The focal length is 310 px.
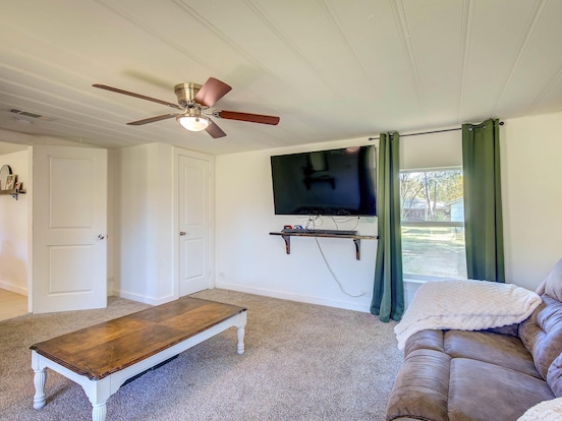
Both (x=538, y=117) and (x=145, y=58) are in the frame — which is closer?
(x=145, y=58)

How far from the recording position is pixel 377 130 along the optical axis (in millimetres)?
3432

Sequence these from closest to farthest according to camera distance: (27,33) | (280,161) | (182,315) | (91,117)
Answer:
1. (27,33)
2. (182,315)
3. (91,117)
4. (280,161)

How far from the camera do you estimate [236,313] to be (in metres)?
2.58

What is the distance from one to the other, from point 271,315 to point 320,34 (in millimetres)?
2952

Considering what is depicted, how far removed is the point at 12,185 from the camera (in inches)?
180

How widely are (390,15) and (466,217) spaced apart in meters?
2.36

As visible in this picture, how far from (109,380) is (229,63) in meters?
1.89

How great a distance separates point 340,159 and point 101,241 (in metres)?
3.17

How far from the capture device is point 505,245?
120 inches

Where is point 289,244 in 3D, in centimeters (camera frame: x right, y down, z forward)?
(12, 47, 426)

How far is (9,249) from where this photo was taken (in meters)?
4.72

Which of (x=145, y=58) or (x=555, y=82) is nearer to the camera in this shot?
(x=145, y=58)

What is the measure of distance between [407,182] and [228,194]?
2583mm

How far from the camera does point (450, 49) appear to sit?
5.62ft

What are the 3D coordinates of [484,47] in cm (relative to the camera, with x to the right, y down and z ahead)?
(112, -90, 169)

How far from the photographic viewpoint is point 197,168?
4615mm

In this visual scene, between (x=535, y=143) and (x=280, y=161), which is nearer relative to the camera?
(x=535, y=143)

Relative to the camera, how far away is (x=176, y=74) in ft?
6.60

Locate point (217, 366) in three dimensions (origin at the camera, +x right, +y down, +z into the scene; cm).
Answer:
(-50, 123, 246)

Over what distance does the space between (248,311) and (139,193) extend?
214 cm

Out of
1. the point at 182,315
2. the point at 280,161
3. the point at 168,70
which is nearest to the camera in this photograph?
the point at 168,70

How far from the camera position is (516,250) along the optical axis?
3004 millimetres
